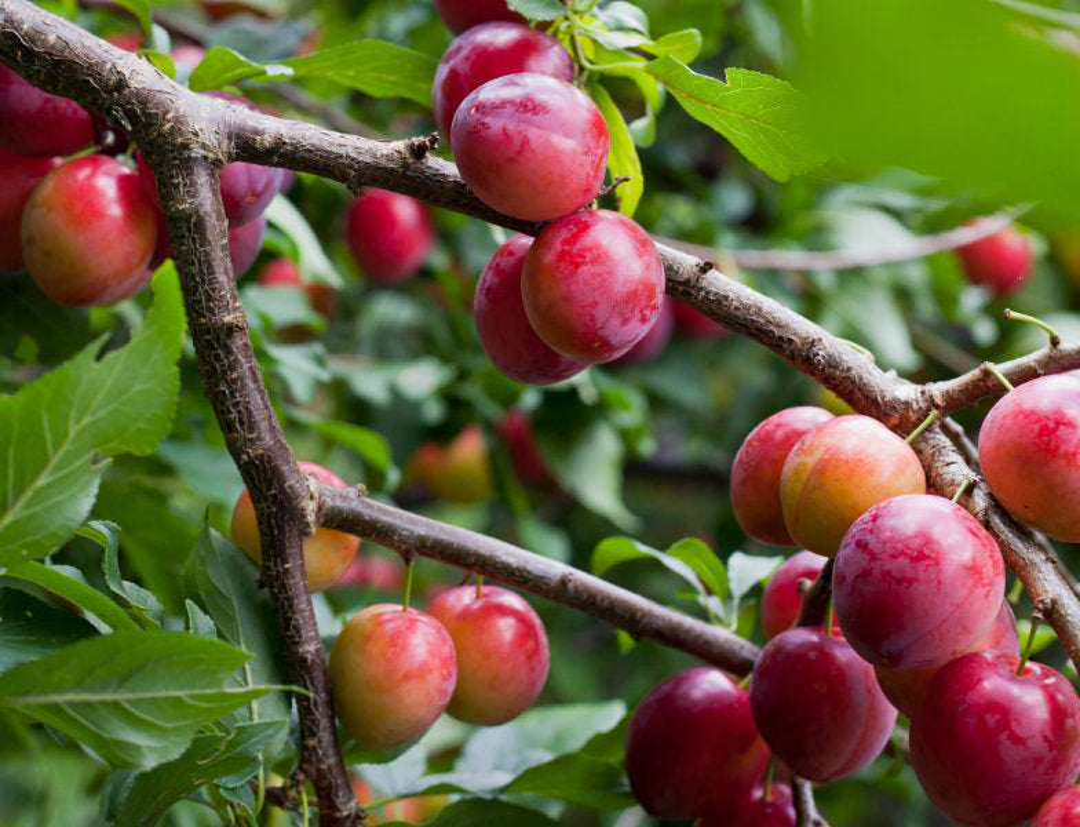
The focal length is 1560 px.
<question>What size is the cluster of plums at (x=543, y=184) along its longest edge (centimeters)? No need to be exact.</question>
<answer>8</answer>
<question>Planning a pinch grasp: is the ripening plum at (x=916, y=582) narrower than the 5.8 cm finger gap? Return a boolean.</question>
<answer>true</answer>
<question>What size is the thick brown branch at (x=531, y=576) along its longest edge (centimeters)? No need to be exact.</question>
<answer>11</answer>
